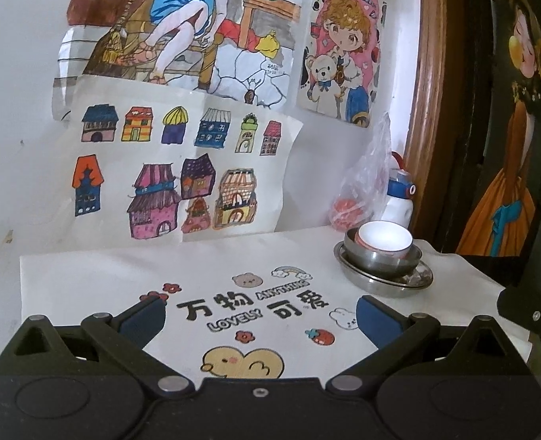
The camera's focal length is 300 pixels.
Of point [130, 231] and point [320, 338], the one nearer the lens is point [320, 338].
The depth of point [482, 45] exceeds that of point [119, 266] by 32.1 centimetres.
The camera sees point [324, 31] at a depth of 49.2 centimetres.
In this photo, of point [269, 102] and point [237, 23], the more distant one is point [269, 102].
The 3D distance between point [320, 338] and point [130, 231] comes to 29.5 centimetres.
